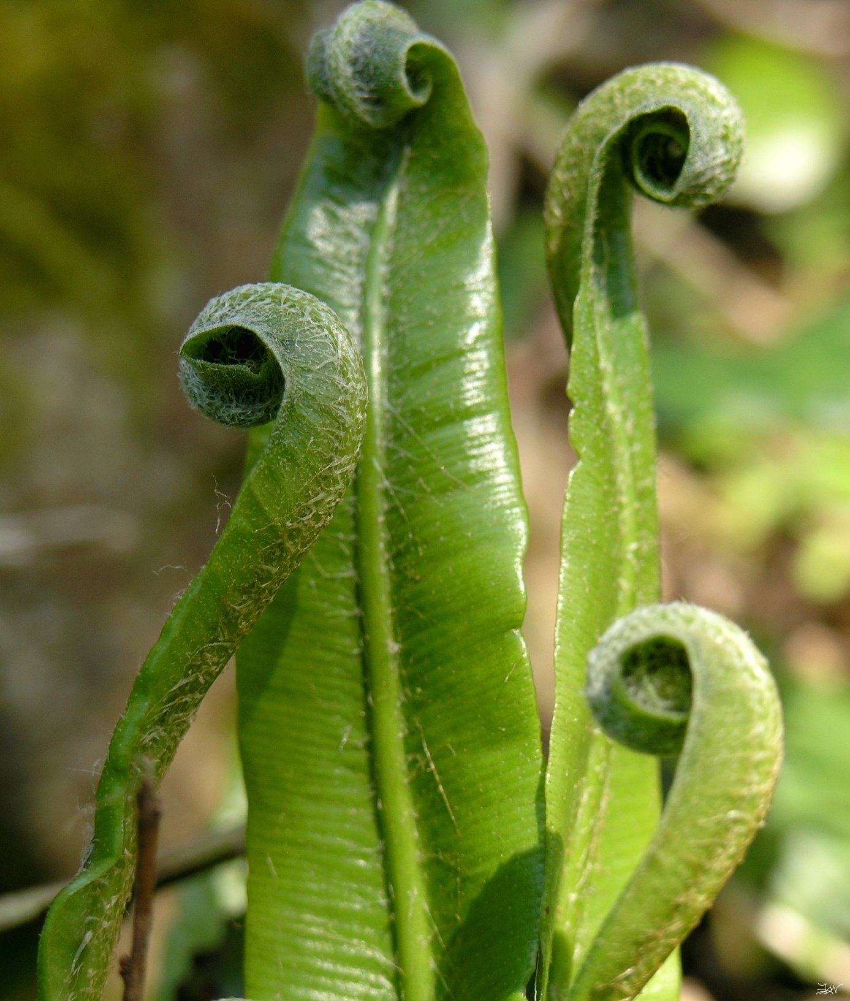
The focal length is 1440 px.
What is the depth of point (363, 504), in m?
0.142
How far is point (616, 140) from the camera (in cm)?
14.1
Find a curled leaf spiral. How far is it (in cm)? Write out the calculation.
Position in the image: (640, 153)
Endpoints: (551, 277), (708, 75)
Apparent size = sqrt((708 - 551)^2 + (277 - 75)^2) = 256 px
Real size: about 2.5 cm
Depth = focal length * real size / apparent size = 1440 * 2.5 / 256 = 14.1 cm
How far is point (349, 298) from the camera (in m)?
0.146
